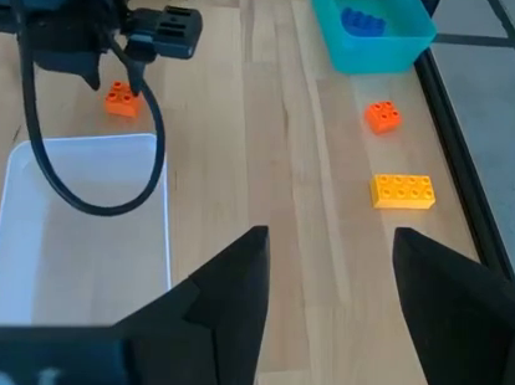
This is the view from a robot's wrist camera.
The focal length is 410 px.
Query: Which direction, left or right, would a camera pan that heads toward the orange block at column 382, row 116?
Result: right
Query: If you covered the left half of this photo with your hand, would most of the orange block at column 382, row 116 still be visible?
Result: yes
